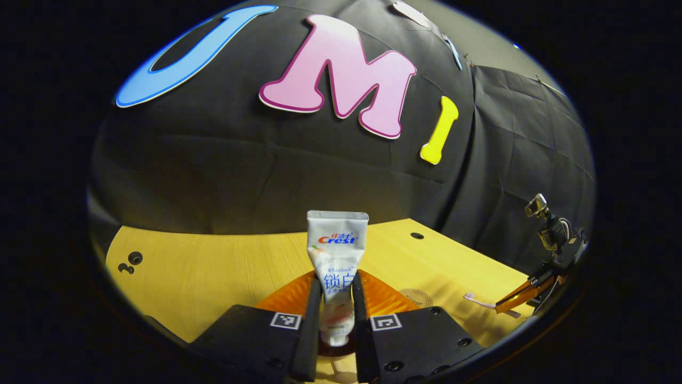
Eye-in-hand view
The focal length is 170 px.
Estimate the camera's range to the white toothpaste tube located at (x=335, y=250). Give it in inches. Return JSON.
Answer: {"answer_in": 4.7}
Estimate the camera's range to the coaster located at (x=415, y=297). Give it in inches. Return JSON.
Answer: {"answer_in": 9.5}
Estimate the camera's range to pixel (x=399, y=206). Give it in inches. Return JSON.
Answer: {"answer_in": 21.7}
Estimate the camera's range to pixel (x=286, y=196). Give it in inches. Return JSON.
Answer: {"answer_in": 12.9}
